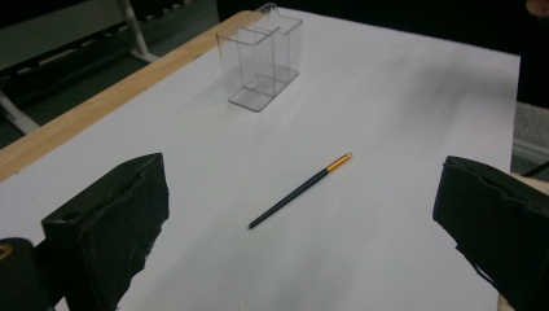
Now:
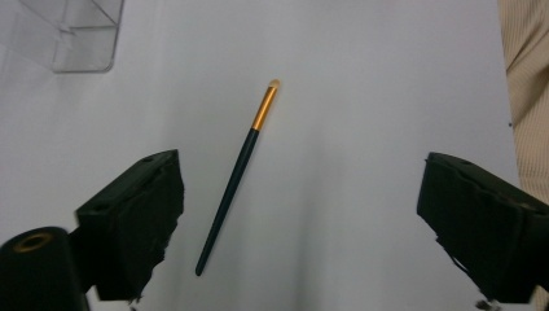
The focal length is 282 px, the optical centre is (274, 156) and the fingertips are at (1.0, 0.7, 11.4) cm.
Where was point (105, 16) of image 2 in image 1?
[273, 89]
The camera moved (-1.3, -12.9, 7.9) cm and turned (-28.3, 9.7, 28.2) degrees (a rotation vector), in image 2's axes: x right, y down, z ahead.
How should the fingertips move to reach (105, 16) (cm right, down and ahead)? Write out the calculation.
In image 1: (273, 89)
Lens distortion: small
With the camera's turn undone = (273, 89) rotated by (28.3, -9.7, -28.2) degrees = (134, -66)
Parallax in y = -66 - 16 = -82 px
Pixels from centre = -66 - 156 = -222 px
Depth = (focal length · move down - pixels from centre · move ahead) / parallax = (282 · (-12.9) - (-222) · 7.9) / (-82) = (-3637.8 - (-1753.8)) / (-82) = -1884 / (-82) = 23.0 cm
Right of the camera = (x - centre x) · depth / focal length = (105 - 274) · 23.0 / 282 = -13.8 cm
Down from the camera = (y - centre y) · depth / focal length = (16 - 156) · 23.0 / 282 = -11.4 cm
From the fingertips = (right, down, depth) - fingertips = (-13.8, -11.4, 23.0) - (1.0, 0.7, 11.4) = (-14.8, -12.1, 11.6) cm
Is that point where the fingertips would close? no
